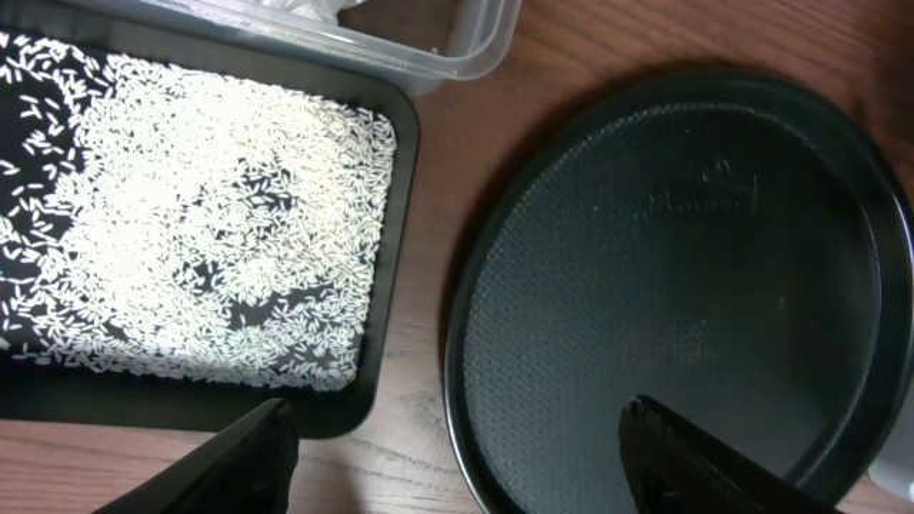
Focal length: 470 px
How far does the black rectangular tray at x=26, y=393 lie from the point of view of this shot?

About 23.3 centimeters.

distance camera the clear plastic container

About 26.2 centimeters.

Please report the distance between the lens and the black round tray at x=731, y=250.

About 31.9 centimeters.

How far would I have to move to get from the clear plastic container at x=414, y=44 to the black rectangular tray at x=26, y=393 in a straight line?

About 27.3 centimeters.

